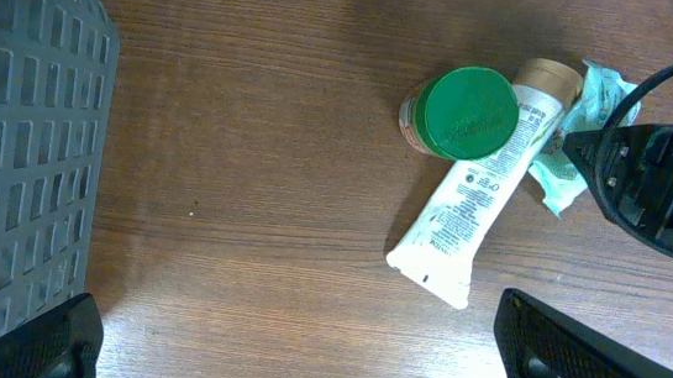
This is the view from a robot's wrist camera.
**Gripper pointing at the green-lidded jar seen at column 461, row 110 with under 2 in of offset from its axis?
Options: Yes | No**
No

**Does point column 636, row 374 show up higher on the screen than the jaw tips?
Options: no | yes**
no

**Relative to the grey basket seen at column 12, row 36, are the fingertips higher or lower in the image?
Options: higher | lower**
lower

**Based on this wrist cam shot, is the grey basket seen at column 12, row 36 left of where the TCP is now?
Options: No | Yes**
Yes

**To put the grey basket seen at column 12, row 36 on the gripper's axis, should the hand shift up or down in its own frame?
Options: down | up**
up

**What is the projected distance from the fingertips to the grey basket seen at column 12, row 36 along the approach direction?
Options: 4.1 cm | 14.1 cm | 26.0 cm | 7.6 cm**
14.1 cm

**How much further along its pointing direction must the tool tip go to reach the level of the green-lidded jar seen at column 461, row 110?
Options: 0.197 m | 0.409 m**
0.197 m

